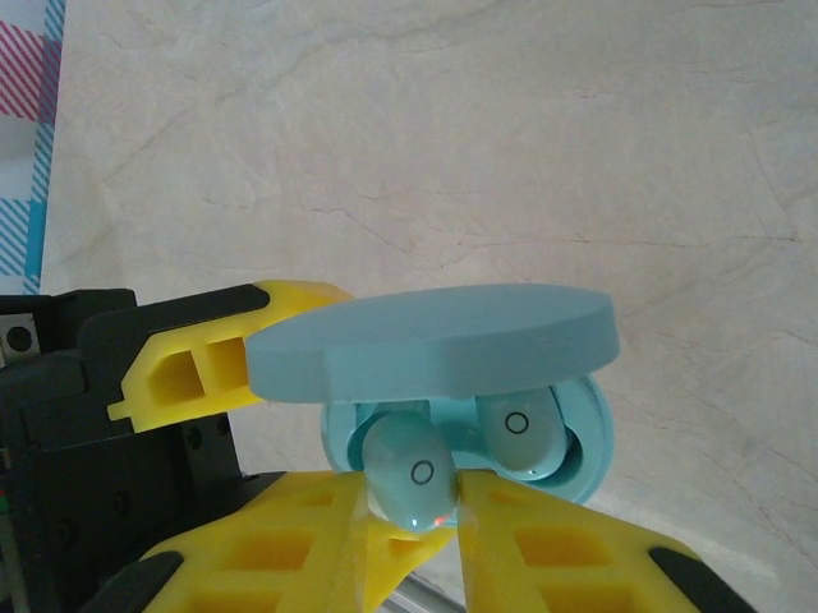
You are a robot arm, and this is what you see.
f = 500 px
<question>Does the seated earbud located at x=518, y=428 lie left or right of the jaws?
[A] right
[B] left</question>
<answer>[A]</answer>
